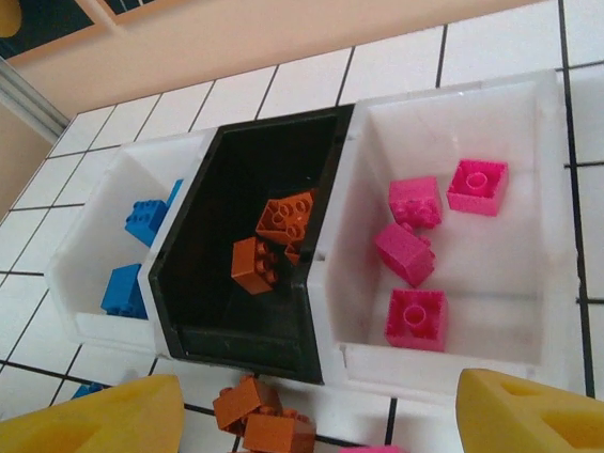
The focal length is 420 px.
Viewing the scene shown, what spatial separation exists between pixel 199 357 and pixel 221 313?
0.166ft

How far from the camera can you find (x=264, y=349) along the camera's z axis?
0.257m

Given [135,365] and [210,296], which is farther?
[135,365]

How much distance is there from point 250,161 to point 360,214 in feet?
0.435

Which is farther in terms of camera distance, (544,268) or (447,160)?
(447,160)

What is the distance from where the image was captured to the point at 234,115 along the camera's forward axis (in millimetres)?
502

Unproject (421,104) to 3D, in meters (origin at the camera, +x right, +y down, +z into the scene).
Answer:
(0.076, -0.078, 0.269)

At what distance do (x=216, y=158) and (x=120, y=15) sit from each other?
0.335 meters

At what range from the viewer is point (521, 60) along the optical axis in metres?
0.357

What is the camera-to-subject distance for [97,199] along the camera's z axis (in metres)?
0.376

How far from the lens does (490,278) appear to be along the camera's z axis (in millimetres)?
262

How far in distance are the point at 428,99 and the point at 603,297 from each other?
15.3cm

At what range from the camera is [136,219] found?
39.3 centimetres

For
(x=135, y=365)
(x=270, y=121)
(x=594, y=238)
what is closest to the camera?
(x=594, y=238)

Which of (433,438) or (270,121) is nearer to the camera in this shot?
(433,438)

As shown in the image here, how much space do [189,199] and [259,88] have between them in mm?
251

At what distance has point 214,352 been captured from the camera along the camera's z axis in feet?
0.914

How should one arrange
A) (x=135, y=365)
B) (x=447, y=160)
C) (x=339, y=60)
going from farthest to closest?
(x=339, y=60) > (x=135, y=365) > (x=447, y=160)

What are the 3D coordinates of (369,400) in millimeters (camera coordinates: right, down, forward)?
(41, 106, 253)

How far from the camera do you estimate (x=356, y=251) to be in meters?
0.258

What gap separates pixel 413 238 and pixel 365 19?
11.82 inches

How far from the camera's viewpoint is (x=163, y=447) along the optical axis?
0.268 feet

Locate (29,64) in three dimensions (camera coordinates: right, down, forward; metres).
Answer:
(-0.419, -0.248, 0.655)
